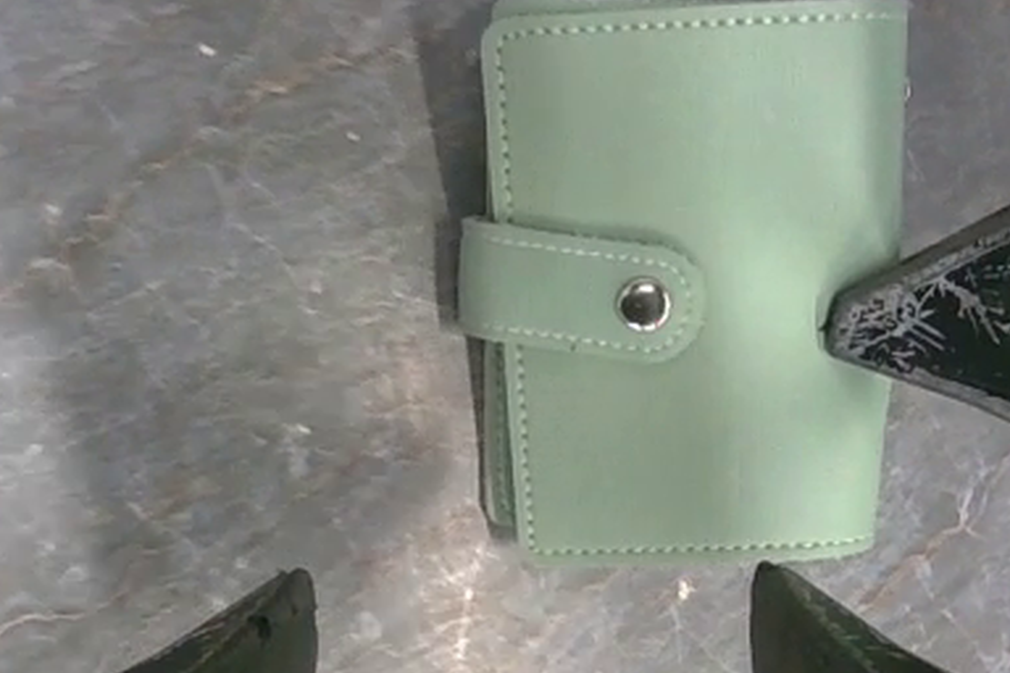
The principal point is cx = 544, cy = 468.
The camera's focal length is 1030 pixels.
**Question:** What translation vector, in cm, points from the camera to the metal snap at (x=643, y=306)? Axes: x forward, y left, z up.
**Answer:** (19.0, -1.8, 3.0)

